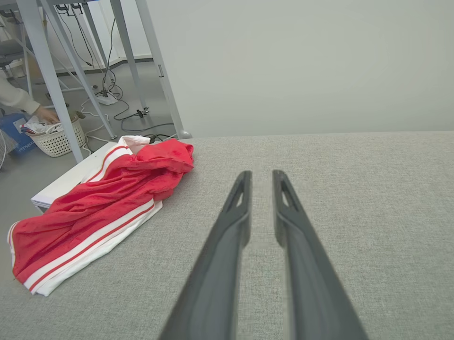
Would the garment @ column 58, row 240 be too wide to fit between fingers spread 20 cm apart? Reply YES or NO.
NO

Which vertical direction in the image is the garment @ column 58, row 240 from the small basket @ column 52, row 142? Answer up or down.
down

Camera-relative depth: does the garment @ column 58, row 240 move closer or farther to get to the small basket @ column 52, row 142?
farther

